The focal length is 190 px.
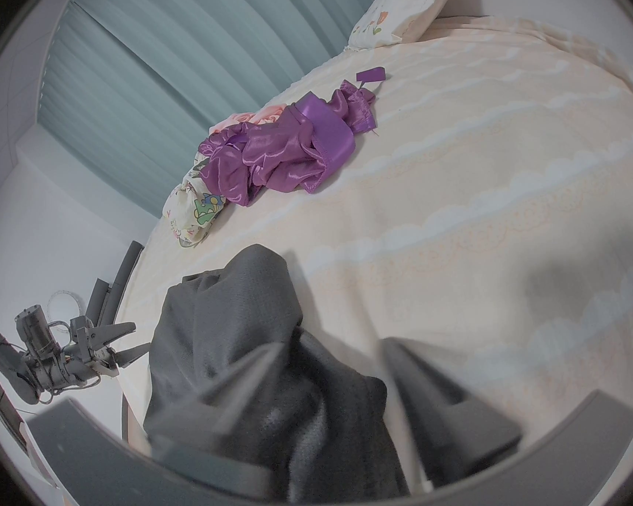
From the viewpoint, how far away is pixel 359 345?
9.2 cm

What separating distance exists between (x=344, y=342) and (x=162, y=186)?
2610mm

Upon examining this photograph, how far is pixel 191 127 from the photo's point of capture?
127.9cm

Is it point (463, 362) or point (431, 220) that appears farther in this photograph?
point (431, 220)

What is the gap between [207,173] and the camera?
22.5cm

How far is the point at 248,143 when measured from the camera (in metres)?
0.188

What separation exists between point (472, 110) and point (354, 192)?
0.448ft

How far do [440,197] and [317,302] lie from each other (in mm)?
101

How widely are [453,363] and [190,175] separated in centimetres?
37.6

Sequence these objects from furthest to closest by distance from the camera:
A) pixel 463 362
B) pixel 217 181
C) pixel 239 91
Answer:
pixel 239 91
pixel 217 181
pixel 463 362

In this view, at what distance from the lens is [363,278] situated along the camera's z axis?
109 millimetres

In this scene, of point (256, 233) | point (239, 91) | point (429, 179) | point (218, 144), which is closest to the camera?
point (429, 179)

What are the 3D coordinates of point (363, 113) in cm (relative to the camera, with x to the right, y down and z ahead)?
(5.3, -16.2, 18.7)

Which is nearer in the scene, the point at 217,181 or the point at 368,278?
the point at 368,278

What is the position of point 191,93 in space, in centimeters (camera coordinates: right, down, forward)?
(-98.9, -122.1, 104.2)

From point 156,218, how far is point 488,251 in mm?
3238

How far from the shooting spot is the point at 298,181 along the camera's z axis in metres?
0.182

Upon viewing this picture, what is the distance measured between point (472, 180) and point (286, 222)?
15.4cm

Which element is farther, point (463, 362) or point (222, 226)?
point (222, 226)

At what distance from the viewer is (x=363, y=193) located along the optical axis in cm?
14.1

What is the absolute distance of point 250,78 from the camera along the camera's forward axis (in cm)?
101.3

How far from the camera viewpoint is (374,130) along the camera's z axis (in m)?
0.174

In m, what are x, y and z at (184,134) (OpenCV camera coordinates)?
(-1.190, -1.040, 1.325)
